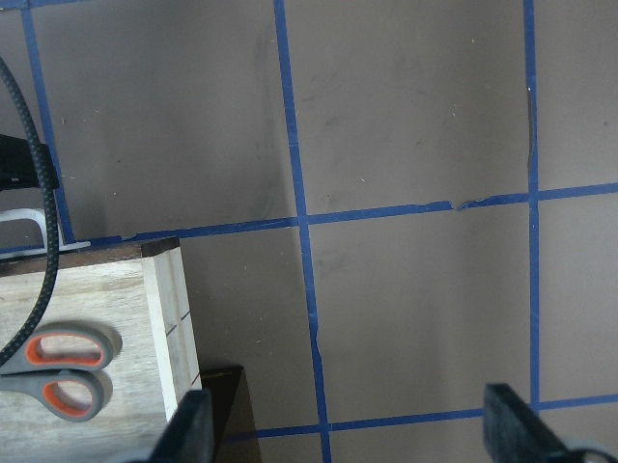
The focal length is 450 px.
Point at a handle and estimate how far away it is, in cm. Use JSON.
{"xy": [50, 388], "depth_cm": 36.0}
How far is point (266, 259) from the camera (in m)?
0.473
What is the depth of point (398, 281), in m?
0.478
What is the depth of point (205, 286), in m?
0.479
